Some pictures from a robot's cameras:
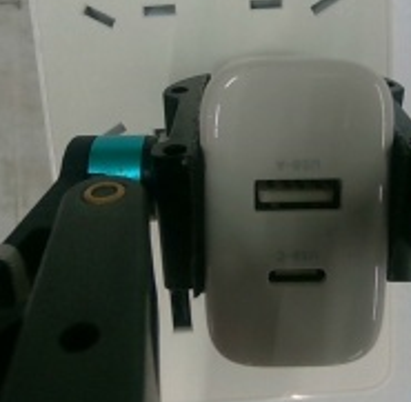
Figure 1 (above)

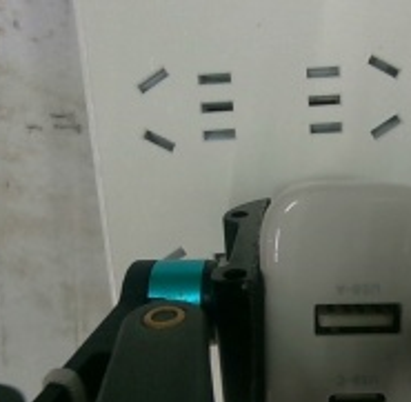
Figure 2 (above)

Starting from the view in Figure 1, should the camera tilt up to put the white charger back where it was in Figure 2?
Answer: yes
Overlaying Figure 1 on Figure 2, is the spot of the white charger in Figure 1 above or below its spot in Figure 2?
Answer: above
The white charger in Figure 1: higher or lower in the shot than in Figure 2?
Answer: higher
